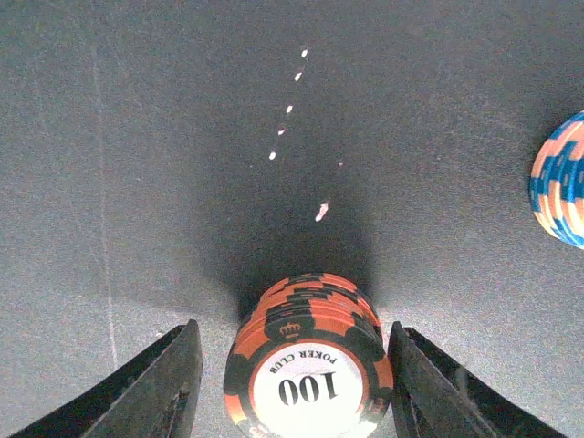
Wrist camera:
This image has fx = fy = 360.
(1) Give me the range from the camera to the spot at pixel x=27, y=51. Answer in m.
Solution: 0.089 m.
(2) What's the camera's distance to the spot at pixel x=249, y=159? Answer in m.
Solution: 0.096 m.
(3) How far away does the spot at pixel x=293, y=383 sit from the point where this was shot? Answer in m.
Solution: 0.080 m.
